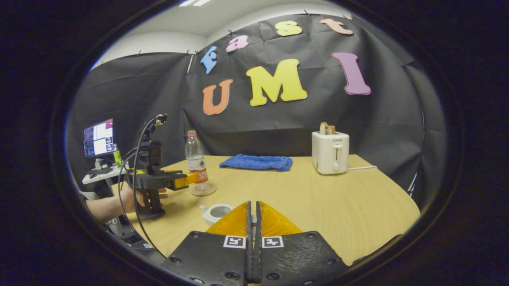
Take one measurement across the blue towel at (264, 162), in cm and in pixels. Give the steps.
Actual size ~ 36.6 cm
Endpoints: (224, 160), (291, 164)
Size in the image = sqrt((291 - 224)**2 + (164 - 160)**2) = 67 px
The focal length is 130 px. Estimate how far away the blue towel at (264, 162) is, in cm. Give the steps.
Distance from the camera = focal length * actual size / size in the image = 130 * 36.6 / 67 = 71.0 cm
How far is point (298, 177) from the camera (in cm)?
48.2
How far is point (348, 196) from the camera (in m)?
0.29
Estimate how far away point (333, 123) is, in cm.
58.5
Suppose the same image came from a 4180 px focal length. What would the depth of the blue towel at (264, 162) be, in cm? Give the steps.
Distance from the camera = focal length * actual size / size in the image = 4180 * 36.6 / 67 = 2283.4 cm
